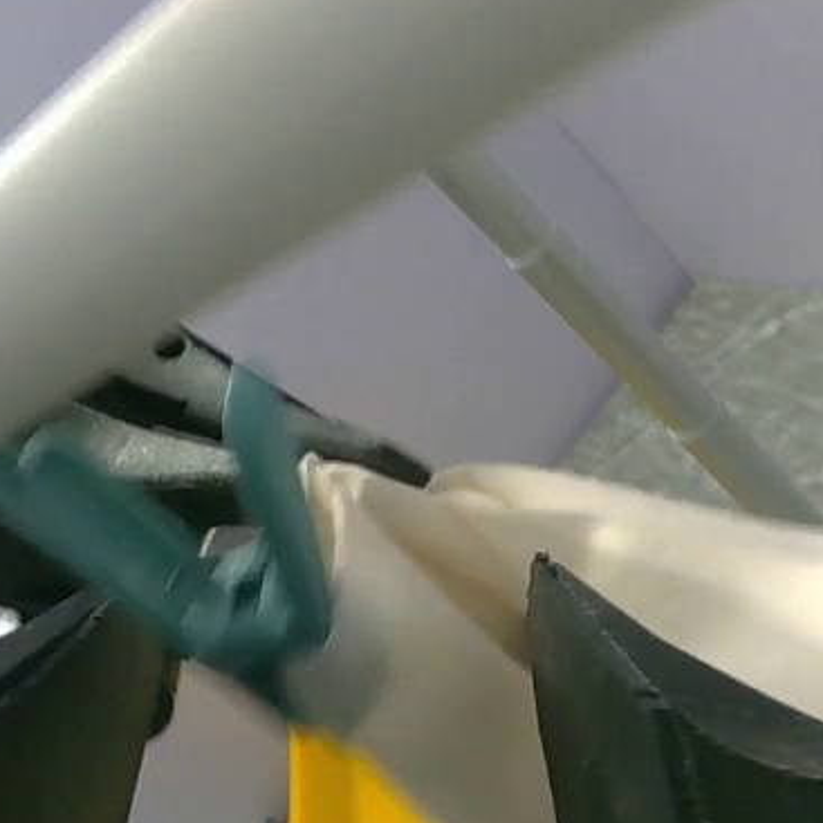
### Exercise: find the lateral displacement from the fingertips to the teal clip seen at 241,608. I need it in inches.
left 0.6 in

